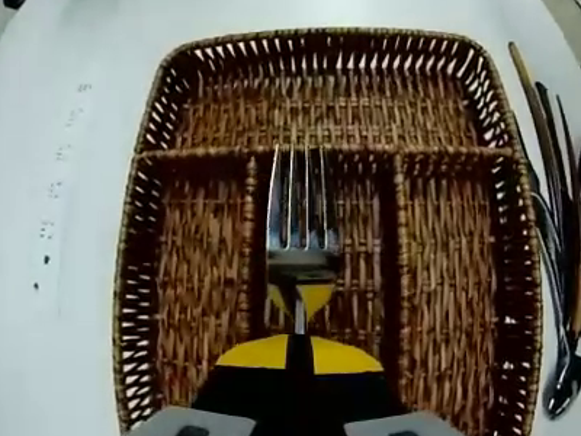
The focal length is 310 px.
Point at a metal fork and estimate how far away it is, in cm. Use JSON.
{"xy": [302, 239], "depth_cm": 11.7}
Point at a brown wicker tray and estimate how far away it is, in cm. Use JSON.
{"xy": [437, 287], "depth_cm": 18.0}
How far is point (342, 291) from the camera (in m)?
0.185
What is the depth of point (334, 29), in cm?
20.6
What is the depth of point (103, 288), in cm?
21.0
